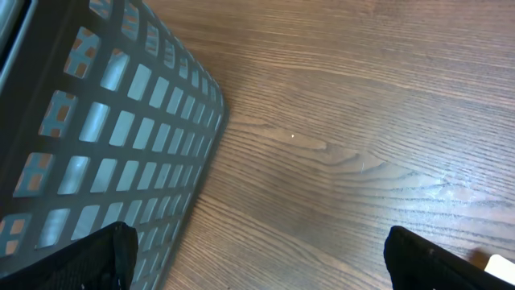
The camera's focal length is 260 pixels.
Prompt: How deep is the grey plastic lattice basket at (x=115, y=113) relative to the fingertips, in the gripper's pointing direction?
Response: Still 10.0 cm.

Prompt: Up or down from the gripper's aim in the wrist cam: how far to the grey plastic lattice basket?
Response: Estimate: 1.3 cm up.

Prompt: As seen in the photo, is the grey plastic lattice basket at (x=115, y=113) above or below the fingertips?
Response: In the photo, the grey plastic lattice basket at (x=115, y=113) is above the fingertips.

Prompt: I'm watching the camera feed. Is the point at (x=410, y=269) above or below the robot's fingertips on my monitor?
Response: The point at (x=410, y=269) appears below the robot's fingertips in the photo.

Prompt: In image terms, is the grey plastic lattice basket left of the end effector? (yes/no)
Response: Yes

